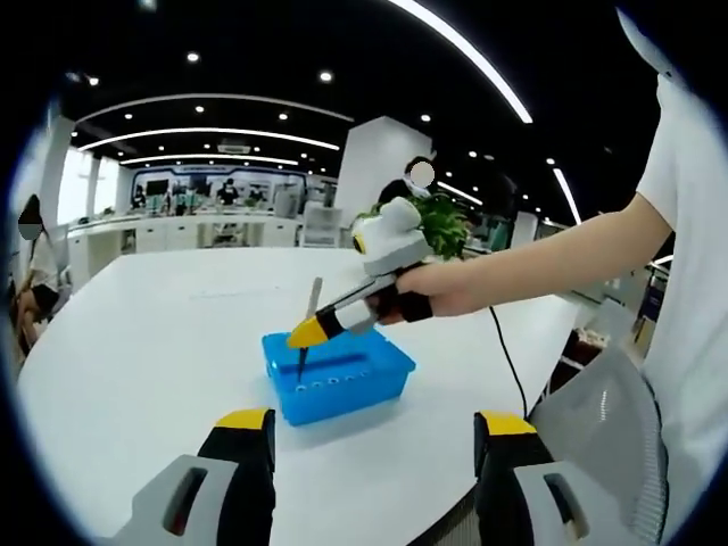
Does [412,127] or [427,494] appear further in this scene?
[412,127]

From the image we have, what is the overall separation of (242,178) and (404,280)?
5.24m

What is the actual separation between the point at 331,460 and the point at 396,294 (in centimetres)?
18.2

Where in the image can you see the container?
[338,377]

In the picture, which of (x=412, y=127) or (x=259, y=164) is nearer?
(x=412, y=127)

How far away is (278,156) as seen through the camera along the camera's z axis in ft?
13.41

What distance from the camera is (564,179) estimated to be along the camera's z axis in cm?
272.1

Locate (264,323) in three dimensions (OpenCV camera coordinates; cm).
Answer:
(-21.0, 5.1, 41.2)

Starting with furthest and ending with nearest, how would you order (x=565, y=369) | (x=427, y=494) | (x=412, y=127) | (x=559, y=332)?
(x=412, y=127)
(x=565, y=369)
(x=559, y=332)
(x=427, y=494)

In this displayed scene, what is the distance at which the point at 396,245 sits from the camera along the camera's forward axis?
238mm

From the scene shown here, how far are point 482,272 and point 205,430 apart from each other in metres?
0.33

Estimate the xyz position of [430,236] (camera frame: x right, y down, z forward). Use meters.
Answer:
(0.174, -0.195, 0.744)

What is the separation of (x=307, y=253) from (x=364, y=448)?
38.49 inches

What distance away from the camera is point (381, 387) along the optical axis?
0.881ft

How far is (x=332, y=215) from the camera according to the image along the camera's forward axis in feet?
9.54

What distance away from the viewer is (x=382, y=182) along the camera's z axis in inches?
120.67

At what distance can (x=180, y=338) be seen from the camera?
0.29m

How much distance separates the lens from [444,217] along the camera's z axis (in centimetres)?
74.2
